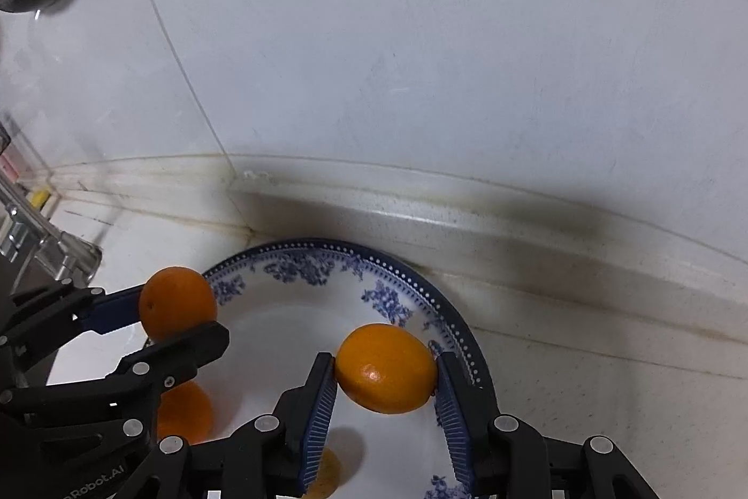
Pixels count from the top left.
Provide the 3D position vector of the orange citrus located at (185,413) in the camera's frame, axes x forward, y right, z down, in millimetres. (129, -98, 69)
